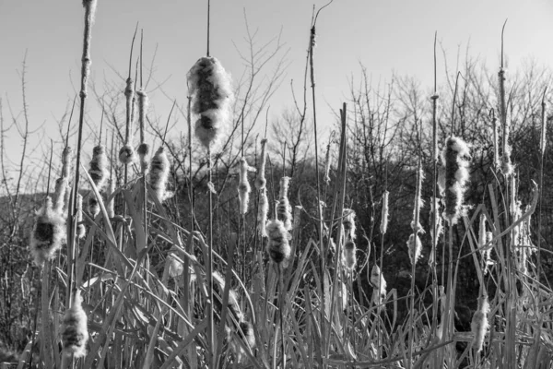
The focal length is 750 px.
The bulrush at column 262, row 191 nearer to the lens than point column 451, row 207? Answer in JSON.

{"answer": false}

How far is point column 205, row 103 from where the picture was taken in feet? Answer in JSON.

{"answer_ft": 3.4}

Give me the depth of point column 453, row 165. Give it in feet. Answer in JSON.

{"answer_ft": 4.6}

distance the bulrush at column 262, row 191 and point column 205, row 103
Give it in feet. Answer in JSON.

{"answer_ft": 2.9}

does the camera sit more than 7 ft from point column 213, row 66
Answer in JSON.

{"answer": false}

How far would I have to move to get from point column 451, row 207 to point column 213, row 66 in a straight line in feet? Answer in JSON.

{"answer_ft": 1.9}

